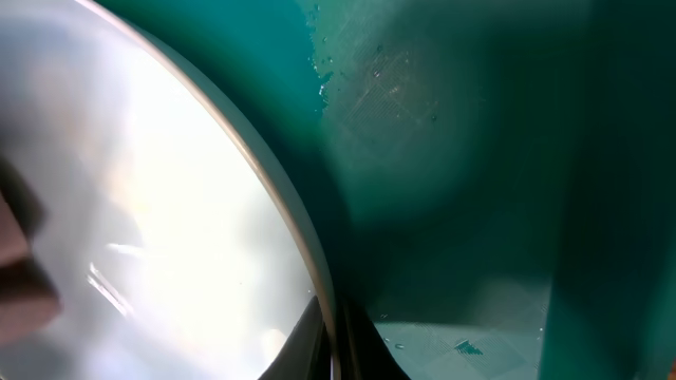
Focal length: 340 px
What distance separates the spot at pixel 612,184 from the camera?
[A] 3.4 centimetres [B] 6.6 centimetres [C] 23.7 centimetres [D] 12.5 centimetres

[B] 6.6 centimetres

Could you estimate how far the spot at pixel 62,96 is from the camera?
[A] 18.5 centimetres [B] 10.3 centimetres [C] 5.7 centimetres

[B] 10.3 centimetres

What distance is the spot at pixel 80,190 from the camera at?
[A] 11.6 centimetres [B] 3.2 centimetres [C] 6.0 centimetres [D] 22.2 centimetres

[A] 11.6 centimetres

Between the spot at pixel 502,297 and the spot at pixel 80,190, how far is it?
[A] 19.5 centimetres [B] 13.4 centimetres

[B] 13.4 centimetres

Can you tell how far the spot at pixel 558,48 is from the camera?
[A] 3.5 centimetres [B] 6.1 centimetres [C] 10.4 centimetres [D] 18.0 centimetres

[B] 6.1 centimetres

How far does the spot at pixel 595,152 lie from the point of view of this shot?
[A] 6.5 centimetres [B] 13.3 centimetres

[A] 6.5 centimetres

